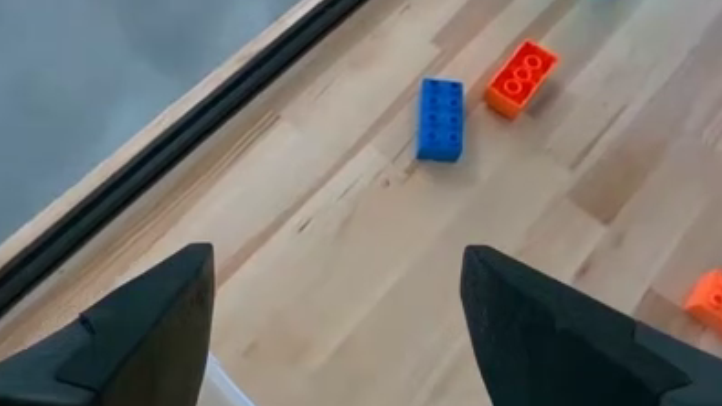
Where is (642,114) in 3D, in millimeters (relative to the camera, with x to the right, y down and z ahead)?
(226, -73, 504)

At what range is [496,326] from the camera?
9.6 cm

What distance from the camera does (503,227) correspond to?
1.477 feet

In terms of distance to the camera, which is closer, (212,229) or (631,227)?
(212,229)

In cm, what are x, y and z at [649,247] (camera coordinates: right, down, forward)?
(20.7, 3.2, 45.4)

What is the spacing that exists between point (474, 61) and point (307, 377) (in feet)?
0.97

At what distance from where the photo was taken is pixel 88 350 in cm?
6.4

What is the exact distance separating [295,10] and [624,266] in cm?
32.9

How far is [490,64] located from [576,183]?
0.402ft

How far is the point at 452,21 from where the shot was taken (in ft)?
1.73

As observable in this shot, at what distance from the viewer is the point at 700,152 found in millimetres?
493

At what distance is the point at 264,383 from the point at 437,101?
0.24 meters

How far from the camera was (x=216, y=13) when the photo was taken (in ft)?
5.38

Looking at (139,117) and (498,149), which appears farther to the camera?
(139,117)

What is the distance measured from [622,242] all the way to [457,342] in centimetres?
14.7

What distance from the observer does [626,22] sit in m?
0.54

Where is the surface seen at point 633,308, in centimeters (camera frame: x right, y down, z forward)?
(18.6, 7.2, 43.4)

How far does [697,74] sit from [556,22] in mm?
122

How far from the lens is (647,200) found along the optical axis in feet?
1.54

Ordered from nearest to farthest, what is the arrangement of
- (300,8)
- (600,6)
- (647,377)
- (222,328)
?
(647,377), (222,328), (300,8), (600,6)

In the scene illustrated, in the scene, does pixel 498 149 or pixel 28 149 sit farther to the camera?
pixel 28 149

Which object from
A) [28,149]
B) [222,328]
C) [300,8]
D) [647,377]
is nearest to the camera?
[647,377]

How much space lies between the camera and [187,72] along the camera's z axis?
1553mm
